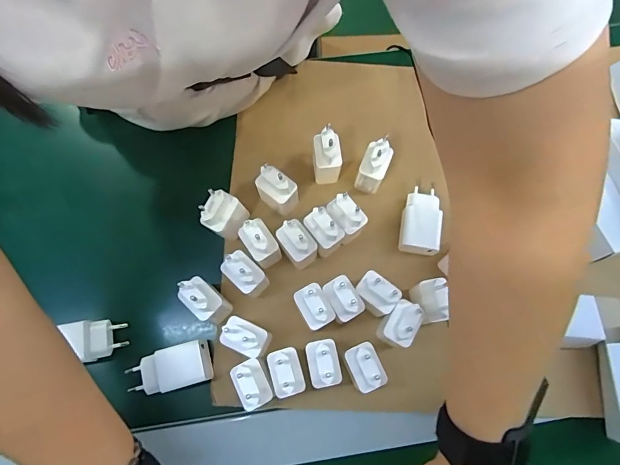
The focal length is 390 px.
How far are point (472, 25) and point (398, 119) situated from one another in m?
0.319

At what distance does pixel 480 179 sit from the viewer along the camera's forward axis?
0.211m

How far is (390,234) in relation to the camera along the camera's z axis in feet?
1.418

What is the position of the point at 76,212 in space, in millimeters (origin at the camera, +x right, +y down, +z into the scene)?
(-245, -21, 406)

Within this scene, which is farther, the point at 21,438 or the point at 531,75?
the point at 21,438

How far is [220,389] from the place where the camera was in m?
0.379

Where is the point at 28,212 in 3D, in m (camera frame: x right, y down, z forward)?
(-0.276, -0.019, 0.378)

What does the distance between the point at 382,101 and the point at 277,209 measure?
0.620 ft

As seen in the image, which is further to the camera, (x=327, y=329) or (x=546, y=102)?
(x=327, y=329)

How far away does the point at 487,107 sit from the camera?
19.7 cm

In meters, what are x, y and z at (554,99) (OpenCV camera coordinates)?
(0.113, -0.062, 0.179)

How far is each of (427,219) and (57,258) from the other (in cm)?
37.8

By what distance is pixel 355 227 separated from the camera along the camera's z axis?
38.4cm

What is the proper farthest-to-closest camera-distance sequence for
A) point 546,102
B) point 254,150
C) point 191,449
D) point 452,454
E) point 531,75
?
point 254,150, point 191,449, point 452,454, point 546,102, point 531,75

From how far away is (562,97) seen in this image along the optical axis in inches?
6.97

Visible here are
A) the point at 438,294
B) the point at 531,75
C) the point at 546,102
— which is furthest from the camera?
the point at 438,294

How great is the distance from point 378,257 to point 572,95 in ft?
0.891

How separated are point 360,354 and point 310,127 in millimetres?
262

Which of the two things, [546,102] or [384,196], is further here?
[384,196]

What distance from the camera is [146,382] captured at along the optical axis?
36.8 cm

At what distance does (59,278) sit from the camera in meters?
0.379

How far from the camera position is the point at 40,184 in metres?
0.390

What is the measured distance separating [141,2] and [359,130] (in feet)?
0.996
